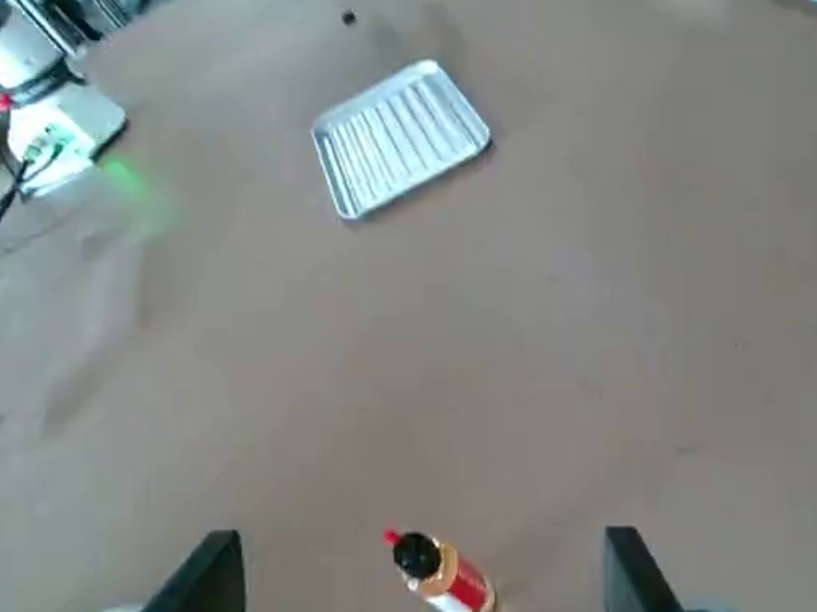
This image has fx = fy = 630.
- Are my fingertips within 36 centimetres of the orange bottle at (437, 575)?
a) Yes b) No
- a) Yes
